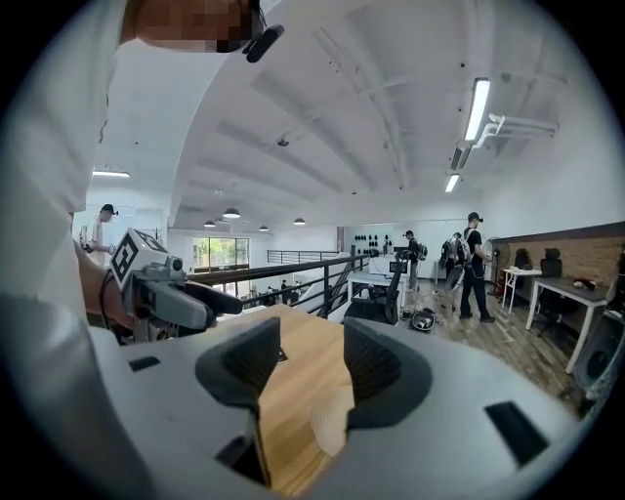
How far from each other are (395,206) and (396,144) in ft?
9.556

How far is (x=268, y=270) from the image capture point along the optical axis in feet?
3.903

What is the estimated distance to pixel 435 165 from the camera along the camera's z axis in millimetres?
3028

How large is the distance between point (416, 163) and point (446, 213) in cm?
218.0

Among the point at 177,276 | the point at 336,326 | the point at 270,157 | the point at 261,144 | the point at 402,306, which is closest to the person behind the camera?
the point at 177,276

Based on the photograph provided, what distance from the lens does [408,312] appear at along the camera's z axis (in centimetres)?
213.7

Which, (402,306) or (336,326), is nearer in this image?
(336,326)

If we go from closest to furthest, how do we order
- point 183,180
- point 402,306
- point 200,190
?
1. point 183,180
2. point 402,306
3. point 200,190

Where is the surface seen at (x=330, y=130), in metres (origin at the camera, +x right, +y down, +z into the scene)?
(0.401, -2.495, 2.630)

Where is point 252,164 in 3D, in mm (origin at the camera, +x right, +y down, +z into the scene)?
(-1709, -2392, 3741)

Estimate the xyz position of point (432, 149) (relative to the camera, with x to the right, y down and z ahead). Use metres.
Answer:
(2.823, -2.291, 2.483)

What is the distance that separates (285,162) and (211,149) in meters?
1.972

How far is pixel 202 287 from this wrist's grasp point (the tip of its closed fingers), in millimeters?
196

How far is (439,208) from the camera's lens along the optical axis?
13.264 ft

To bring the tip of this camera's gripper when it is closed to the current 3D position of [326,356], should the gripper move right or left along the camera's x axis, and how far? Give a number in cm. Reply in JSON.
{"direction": "right", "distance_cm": 6.6}

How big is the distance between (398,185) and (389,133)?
9.192ft

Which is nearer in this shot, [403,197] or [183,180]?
[183,180]

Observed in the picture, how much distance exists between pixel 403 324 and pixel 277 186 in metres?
5.266

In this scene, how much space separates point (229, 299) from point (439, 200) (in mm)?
6185

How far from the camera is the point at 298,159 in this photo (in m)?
3.824

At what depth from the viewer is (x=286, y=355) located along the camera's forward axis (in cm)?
50.8

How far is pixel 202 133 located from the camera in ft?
2.892

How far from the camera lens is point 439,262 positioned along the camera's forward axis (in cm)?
355.3

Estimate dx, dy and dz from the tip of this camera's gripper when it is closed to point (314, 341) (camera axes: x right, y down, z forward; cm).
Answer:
(2.2, 38.4, 50.9)

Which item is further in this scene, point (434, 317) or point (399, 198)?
point (399, 198)

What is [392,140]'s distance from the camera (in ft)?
7.933

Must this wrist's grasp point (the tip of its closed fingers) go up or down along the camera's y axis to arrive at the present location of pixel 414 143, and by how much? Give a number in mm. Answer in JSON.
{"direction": "up", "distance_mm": 2375}
